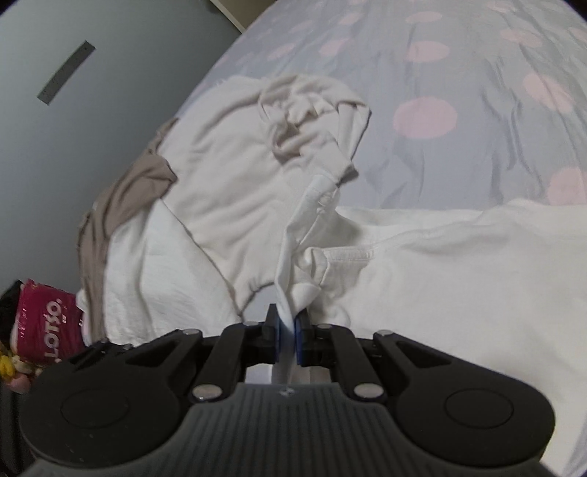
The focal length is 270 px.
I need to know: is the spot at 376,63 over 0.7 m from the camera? No
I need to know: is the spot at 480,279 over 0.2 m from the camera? No
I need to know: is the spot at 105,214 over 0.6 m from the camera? No
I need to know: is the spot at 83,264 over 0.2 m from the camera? Yes
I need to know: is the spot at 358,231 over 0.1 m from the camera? Yes
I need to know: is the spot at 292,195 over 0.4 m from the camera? No
